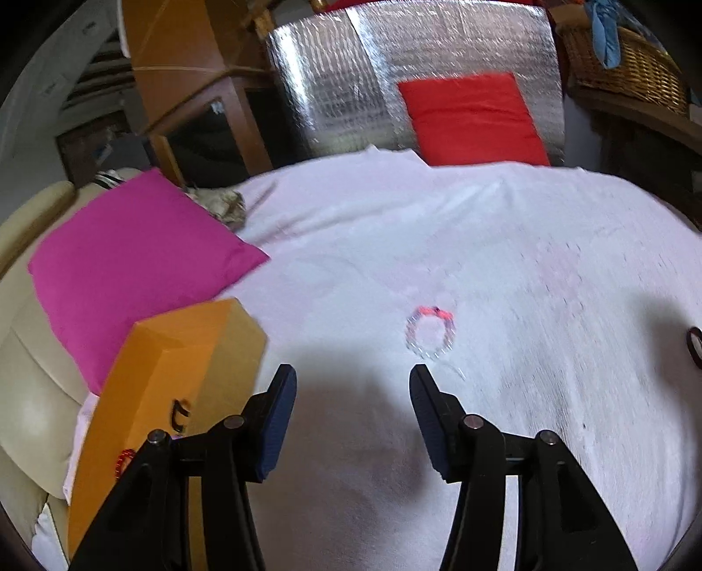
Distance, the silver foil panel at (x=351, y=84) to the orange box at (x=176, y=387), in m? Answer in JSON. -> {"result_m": 0.923}
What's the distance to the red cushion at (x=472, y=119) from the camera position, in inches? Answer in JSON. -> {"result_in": 22.5}
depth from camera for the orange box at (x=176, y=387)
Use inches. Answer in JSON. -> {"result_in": 9.8}
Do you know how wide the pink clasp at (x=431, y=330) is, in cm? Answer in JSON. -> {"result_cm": 4.4}
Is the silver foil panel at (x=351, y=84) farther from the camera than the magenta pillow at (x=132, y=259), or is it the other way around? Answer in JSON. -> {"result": "silver foil panel"}
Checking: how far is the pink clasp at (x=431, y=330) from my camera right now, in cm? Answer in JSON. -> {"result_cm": 22.9}
